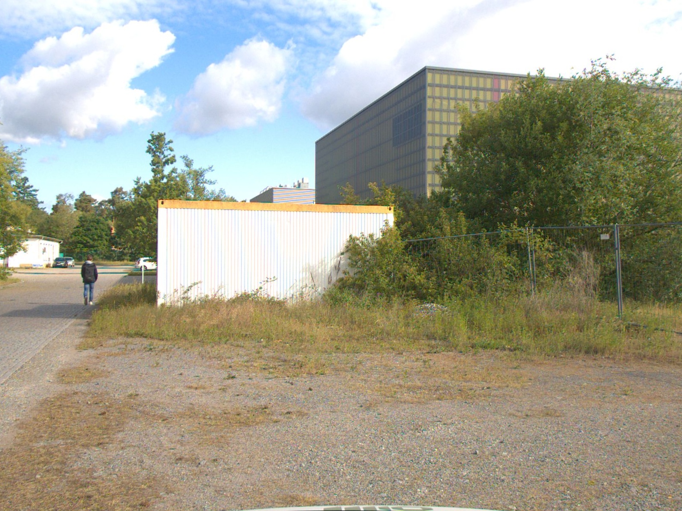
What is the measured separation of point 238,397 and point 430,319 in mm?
7811

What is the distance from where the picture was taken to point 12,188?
4124 cm

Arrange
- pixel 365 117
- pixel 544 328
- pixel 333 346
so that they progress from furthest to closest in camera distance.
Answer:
pixel 365 117 > pixel 544 328 > pixel 333 346

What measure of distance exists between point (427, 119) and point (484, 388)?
2707 cm

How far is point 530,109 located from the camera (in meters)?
21.0

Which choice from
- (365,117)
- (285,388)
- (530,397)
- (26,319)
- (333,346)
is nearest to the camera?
(530,397)

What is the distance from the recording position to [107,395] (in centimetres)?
761

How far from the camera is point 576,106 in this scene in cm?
1974

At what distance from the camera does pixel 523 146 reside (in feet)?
63.9

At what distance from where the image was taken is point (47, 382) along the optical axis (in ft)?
27.7

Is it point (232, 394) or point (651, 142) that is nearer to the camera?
point (232, 394)

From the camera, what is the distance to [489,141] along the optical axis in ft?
68.4

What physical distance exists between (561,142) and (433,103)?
15783 millimetres

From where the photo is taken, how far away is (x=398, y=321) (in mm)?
14911

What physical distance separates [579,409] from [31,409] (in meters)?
5.44

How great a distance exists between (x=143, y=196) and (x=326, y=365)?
64.1m

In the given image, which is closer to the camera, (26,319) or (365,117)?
(26,319)

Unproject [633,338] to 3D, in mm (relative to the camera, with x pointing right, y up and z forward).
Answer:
(4980, -1355, 11731)

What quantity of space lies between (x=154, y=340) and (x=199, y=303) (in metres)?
3.24

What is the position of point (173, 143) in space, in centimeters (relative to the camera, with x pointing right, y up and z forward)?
(-1741, 1115, 7156)

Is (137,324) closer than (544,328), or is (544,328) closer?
(544,328)

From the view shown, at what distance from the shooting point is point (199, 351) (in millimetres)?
10814

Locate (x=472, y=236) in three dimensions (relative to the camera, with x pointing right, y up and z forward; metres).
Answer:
(3.33, 0.47, 17.44)
